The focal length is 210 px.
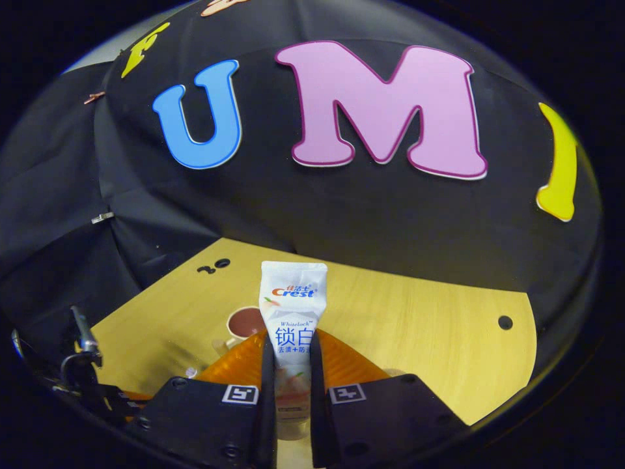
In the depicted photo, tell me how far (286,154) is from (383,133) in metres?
0.199

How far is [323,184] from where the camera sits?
0.416 metres

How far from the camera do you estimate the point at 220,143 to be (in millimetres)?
407

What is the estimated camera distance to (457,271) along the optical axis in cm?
42.0

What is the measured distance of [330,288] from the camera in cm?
50.4

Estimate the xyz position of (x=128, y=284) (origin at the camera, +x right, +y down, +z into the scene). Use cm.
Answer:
(-87.9, 27.7, 68.8)

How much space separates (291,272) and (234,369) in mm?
80

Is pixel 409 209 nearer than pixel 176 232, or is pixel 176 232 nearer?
pixel 409 209

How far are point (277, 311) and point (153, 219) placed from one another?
813mm

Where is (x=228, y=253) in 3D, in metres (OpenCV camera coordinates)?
(-0.284, 0.071, 0.663)

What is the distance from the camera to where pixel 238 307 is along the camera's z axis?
44.9cm

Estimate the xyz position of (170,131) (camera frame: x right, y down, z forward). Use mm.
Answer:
(-375, -329, 407)

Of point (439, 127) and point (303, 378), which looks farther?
point (439, 127)

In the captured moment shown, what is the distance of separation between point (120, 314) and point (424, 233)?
0.836 m

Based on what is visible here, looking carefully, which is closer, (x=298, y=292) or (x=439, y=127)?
(x=298, y=292)

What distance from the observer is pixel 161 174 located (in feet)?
1.796

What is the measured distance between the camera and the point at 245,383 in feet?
0.224

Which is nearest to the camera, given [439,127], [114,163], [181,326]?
[439,127]

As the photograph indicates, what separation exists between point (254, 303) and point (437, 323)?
0.433 metres

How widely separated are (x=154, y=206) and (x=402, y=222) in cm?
82.9

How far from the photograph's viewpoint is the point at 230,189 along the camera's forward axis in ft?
1.703

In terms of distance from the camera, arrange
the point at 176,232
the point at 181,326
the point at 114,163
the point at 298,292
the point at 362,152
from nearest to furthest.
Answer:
the point at 298,292 → the point at 362,152 → the point at 181,326 → the point at 114,163 → the point at 176,232

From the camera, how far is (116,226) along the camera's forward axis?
618 mm
